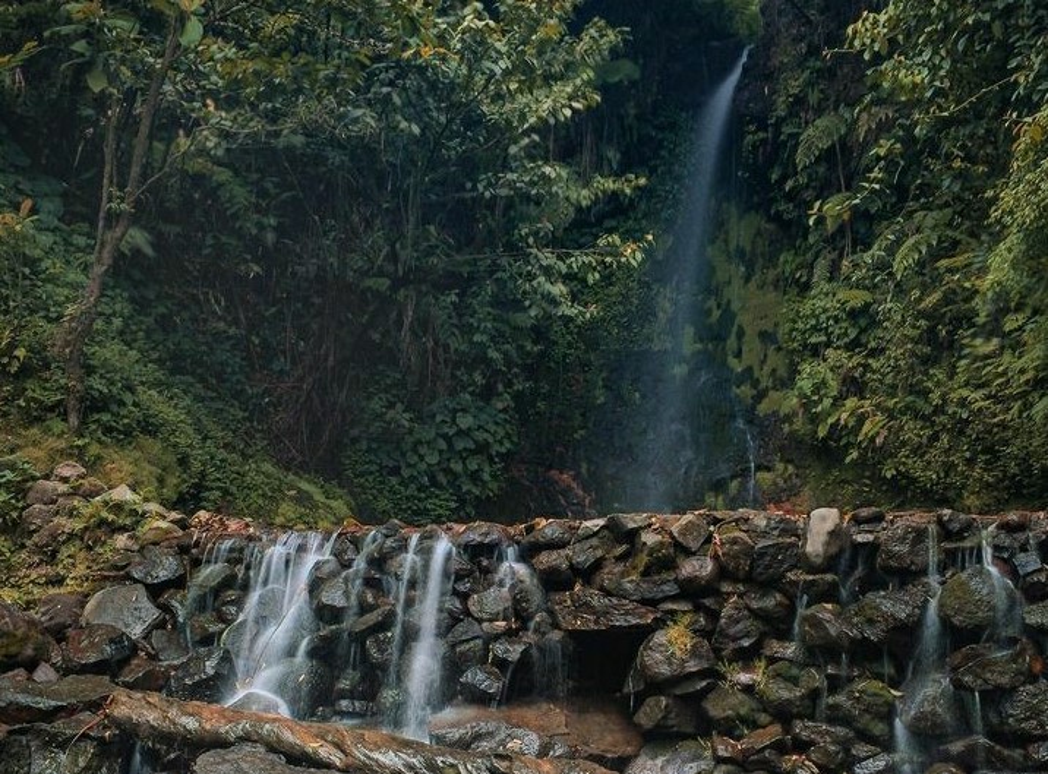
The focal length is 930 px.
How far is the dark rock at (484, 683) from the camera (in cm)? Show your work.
Edges: (458, 682), (504, 682)
True span ≈ 33.6 cm
Apparent span = 504 - 458 = 46 px
Distance = focal length * true span / apparent span = 930 * 33.6 / 46 = 679.3 cm
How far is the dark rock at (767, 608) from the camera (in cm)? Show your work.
Edges: (743, 594), (792, 618)
True span ≈ 38.8 cm
Apparent span = sqrt((792 - 743)^2 + (618 - 594)^2) = 55 px
Distance = focal length * true span / apparent span = 930 * 38.8 / 55 = 656.1 cm
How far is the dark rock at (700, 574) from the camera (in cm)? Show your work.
Edges: (675, 573), (719, 573)
True span ≈ 31.5 cm
Apparent span = 719 - 675 = 44 px
Distance = focal length * true span / apparent span = 930 * 31.5 / 44 = 665.8 cm
